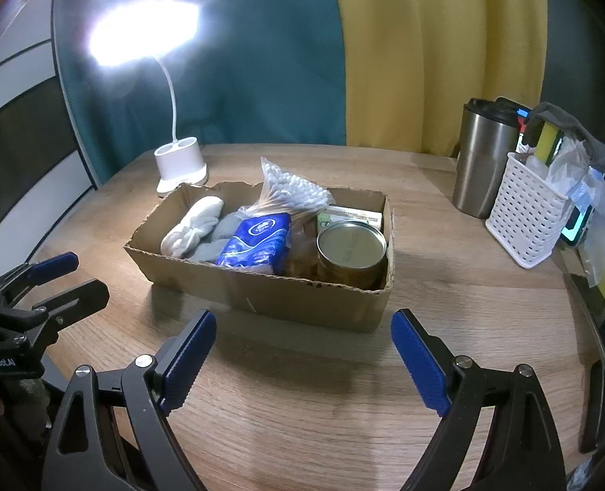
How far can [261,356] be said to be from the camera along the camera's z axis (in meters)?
0.192

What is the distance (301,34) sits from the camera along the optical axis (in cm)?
32.2

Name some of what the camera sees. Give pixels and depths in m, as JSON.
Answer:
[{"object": "filled cardboard box", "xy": [307, 301], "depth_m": 0.176}]

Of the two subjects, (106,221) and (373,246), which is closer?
(373,246)

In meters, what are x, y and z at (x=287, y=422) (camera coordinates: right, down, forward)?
(-0.012, 0.135, 0.150)

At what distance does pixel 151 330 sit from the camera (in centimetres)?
21.0

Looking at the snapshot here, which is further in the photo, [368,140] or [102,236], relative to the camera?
[368,140]

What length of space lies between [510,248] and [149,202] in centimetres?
58.2

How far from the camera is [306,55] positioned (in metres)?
0.355

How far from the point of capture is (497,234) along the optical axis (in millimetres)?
251

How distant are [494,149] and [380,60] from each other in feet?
0.845

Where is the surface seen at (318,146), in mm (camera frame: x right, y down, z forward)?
(34, -215, 499)

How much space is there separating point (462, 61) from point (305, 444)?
2.006ft

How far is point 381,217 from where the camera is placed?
231 mm

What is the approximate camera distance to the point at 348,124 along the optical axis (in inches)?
17.89

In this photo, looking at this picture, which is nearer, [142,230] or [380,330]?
[380,330]

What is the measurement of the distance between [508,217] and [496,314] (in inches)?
5.06

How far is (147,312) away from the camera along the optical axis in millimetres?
225
